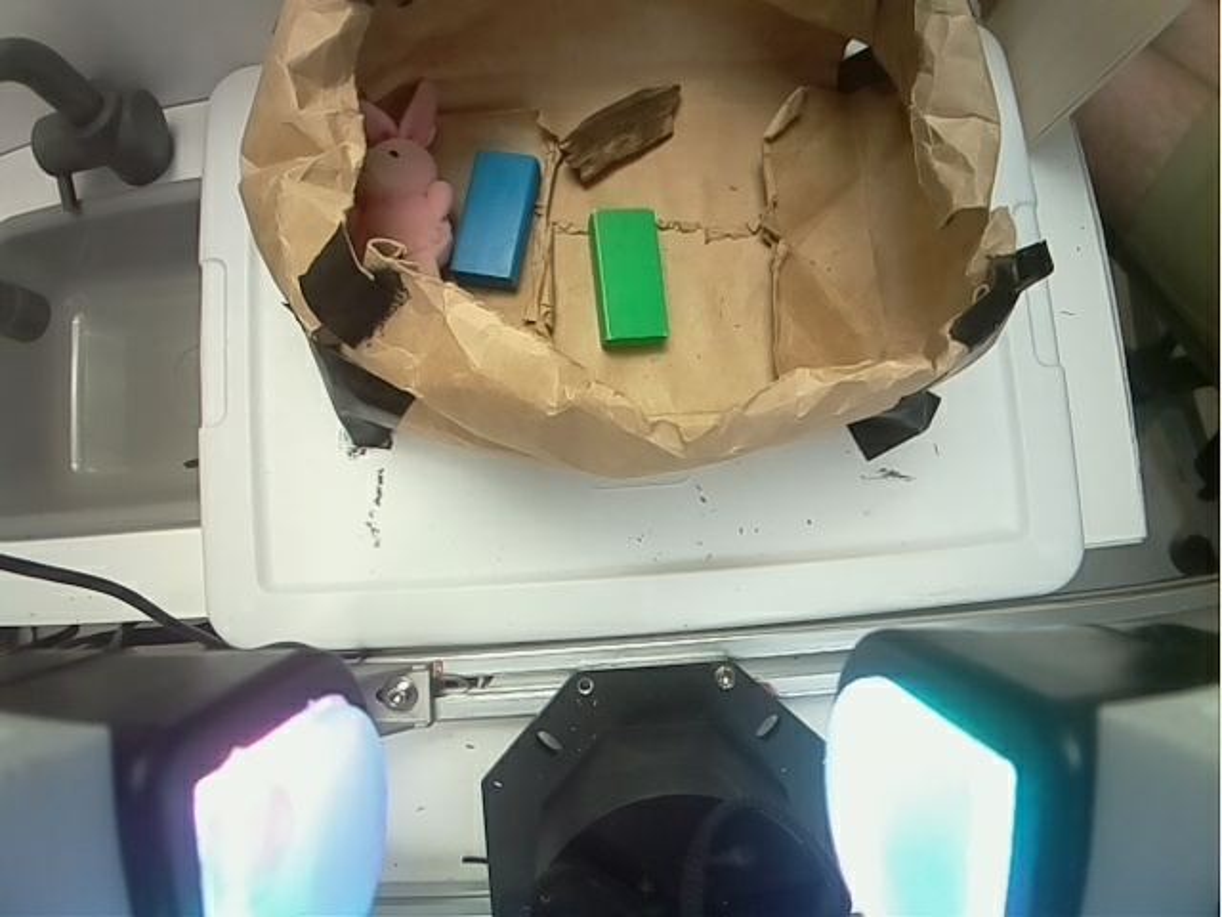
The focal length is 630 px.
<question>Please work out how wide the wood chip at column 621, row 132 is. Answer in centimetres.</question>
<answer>approx. 2.7 centimetres</answer>
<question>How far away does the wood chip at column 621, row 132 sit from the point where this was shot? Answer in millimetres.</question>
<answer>approx. 293 millimetres</answer>
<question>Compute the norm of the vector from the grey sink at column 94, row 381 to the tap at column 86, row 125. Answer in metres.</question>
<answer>approx. 0.128 metres</answer>
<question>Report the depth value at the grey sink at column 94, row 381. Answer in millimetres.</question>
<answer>approx. 318 millimetres</answer>
